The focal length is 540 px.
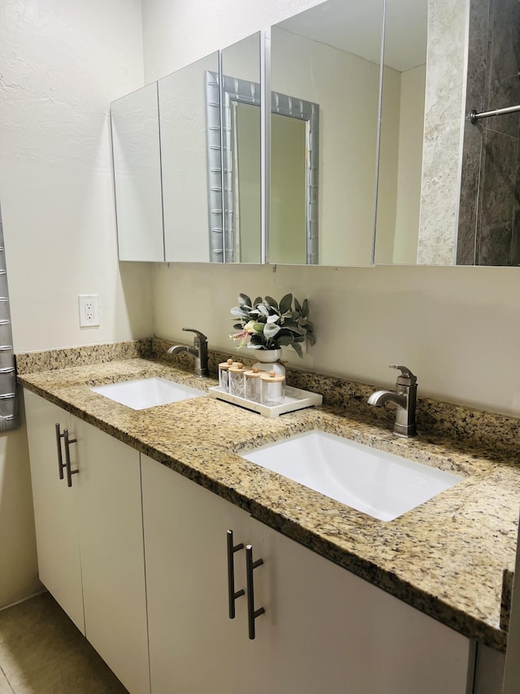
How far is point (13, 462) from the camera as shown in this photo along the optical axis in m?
2.03

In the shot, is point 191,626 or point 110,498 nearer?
point 191,626

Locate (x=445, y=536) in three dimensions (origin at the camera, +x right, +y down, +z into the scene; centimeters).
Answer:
(29, 30, 84)

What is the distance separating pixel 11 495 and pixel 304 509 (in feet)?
5.06

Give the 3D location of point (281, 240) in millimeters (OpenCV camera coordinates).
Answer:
(57, -281, 1421)

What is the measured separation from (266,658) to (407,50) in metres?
1.23

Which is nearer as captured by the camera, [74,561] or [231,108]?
[231,108]

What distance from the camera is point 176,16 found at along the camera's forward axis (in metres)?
1.98

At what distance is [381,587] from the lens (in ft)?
2.49

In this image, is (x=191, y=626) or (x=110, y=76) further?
(x=110, y=76)

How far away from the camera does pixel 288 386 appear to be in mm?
1705

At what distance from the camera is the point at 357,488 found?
1293 millimetres

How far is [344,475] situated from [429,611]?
63 cm

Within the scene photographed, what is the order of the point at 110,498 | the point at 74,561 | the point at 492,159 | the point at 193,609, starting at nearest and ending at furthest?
the point at 492,159 < the point at 193,609 < the point at 110,498 < the point at 74,561

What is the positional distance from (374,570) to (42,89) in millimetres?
1950

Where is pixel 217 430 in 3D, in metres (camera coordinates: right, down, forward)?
(-0.11, 0.21, 1.35)

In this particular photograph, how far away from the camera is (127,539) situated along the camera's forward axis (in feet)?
4.72

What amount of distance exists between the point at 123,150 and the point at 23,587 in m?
1.75

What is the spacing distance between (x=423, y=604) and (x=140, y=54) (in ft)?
7.27

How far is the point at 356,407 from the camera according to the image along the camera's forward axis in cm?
151

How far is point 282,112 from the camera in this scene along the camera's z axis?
137cm

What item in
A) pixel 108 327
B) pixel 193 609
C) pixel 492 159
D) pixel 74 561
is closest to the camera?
pixel 492 159

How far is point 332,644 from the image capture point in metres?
0.87
